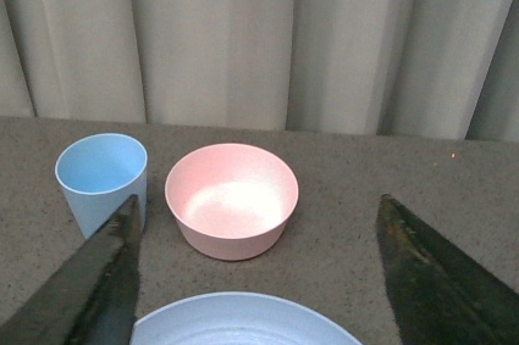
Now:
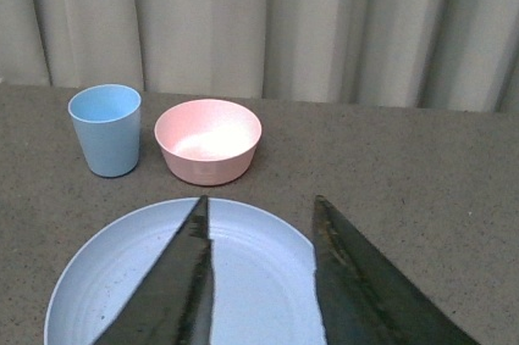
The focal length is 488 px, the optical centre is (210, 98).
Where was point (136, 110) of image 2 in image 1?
[141, 173]
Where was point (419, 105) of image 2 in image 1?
[469, 135]
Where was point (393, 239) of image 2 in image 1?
hidden
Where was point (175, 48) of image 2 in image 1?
[183, 73]
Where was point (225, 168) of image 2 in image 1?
[255, 241]
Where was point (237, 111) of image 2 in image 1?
[265, 160]
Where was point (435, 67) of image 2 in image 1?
[490, 90]
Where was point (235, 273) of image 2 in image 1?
out of view
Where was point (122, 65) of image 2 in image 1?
[120, 92]
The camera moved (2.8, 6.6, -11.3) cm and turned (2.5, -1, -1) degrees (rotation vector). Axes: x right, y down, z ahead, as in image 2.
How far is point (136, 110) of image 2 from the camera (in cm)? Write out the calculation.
In image 1: (141, 173)
Lens distortion: small
Corrected for the turn = (141, 173) rotated by (-2.5, 1, 1) degrees = (148, 194)
Disparity in y = 194 - 110 = 84 px
Pixels from centre = 194 - 98 = 96 px
Depth = (focal length * move down - pixels from centre * move ahead) / disparity = (488 * 6.6 - 96 * (-11.3)) / 84 = (3220.8 - (-1084.8)) / 84 = 4305.6 / 84 = 51.3 cm
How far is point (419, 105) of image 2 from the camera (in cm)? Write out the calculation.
In image 1: (469, 135)
Lens distortion: small
Corrected for the turn = (469, 135) rotated by (-2.5, 1, 1) degrees = (480, 162)
Disparity in x = 480 - 419 = 61 px
Pixels from centre = 480 - 210 = 270 px
Depth = (focal length * move right - pixels from centre * move ahead) / disparity = (488 * 2.8 - 270 * (-11.3)) / 61 = (1366.4 - (-3051)) / 61 = 4417.4 / 61 = 72.4 cm
